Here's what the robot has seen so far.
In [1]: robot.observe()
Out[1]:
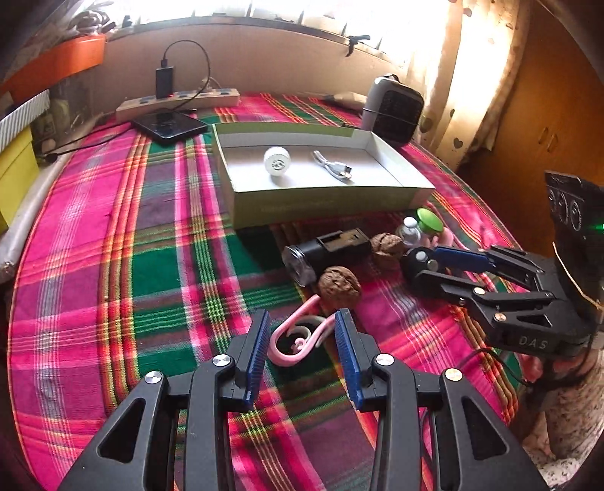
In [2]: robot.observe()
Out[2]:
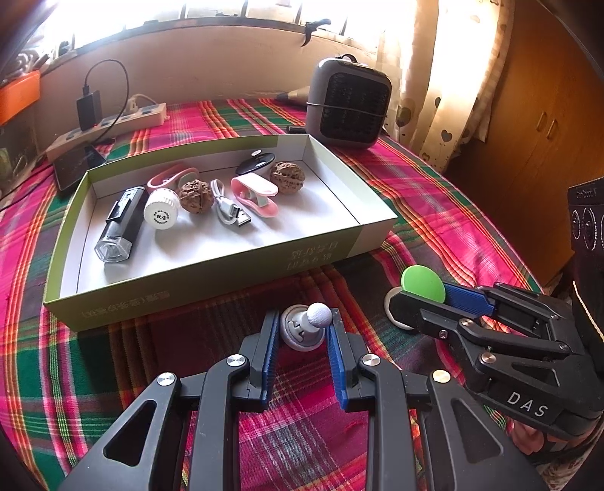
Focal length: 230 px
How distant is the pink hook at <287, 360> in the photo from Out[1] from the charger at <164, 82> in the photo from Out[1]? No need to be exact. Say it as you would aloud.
Forty-nine centimetres.
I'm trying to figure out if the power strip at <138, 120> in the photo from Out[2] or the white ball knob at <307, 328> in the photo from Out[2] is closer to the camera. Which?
The white ball knob.
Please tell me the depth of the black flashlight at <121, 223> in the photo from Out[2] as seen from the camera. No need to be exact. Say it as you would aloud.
Twelve centimetres.
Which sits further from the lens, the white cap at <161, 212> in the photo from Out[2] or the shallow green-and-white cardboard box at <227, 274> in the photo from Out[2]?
The white cap.
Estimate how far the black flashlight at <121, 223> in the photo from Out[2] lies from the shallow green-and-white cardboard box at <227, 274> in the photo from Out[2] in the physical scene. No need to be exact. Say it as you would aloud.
Nine centimetres.
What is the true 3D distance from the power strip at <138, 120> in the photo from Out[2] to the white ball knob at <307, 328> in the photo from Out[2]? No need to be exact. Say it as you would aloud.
Forty centimetres.
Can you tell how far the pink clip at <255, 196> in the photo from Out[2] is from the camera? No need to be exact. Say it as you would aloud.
Eighteen centimetres.
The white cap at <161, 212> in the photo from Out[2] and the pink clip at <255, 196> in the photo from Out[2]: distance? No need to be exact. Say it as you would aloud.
Seven centimetres.
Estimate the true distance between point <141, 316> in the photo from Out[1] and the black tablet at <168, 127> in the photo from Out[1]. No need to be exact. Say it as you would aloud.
Twenty-eight centimetres.
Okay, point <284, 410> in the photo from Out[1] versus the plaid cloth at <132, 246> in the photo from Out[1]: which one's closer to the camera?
Point <284, 410> in the photo from Out[1].
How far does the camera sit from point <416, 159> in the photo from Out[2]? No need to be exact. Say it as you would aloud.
Thirty-eight centimetres.
